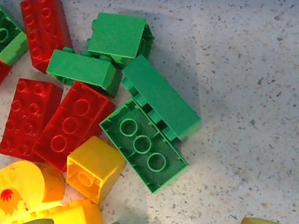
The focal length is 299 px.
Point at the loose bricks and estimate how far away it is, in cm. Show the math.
Location: (89, 113)
Opposite edges: (50, 164), (98, 91)
Size in pixels = sqrt((98 - 50)**2 + (164 - 91)**2) = 87 px
Physical size ~ 6.4 cm
Depth = focal length * physical size / size in pixels = 299 * 6.4 / 87 = 22.0 cm
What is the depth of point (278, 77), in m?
0.22
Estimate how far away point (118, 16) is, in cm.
22.0
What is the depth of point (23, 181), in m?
0.21
